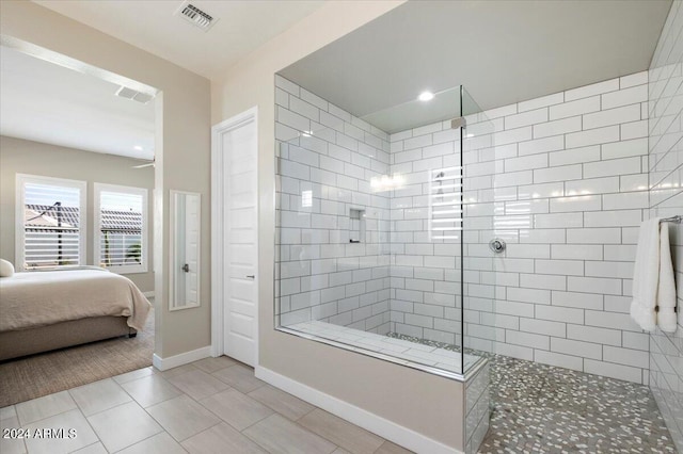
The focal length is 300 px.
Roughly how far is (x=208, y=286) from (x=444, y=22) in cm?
290

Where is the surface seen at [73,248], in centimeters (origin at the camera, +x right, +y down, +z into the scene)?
(-459, 37, 520)

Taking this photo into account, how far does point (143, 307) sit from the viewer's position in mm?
3668

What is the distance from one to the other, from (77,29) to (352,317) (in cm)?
312

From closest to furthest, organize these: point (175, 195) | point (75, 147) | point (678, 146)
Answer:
point (678, 146), point (175, 195), point (75, 147)

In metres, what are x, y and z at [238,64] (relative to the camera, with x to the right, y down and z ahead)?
(-0.95, -1.49, 2.79)

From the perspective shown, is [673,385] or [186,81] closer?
[673,385]

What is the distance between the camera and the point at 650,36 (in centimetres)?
187

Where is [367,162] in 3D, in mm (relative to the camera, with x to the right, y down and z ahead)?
(254, -627, 2955)

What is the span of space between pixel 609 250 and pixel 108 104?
523cm

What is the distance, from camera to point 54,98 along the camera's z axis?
11.2ft

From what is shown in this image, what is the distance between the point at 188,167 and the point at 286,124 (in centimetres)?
110

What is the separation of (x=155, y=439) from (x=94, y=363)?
64.3 inches

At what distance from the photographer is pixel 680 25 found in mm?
1475

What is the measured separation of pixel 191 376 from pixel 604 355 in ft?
10.8

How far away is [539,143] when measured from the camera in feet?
8.68

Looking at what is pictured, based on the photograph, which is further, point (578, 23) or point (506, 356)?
point (506, 356)

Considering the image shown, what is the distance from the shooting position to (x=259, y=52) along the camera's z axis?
8.44 ft

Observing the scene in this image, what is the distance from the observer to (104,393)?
2273mm

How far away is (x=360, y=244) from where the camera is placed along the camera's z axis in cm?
294

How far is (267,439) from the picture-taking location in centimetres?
175

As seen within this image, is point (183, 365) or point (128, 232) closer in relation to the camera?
point (183, 365)

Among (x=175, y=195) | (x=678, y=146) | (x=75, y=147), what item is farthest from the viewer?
(x=75, y=147)
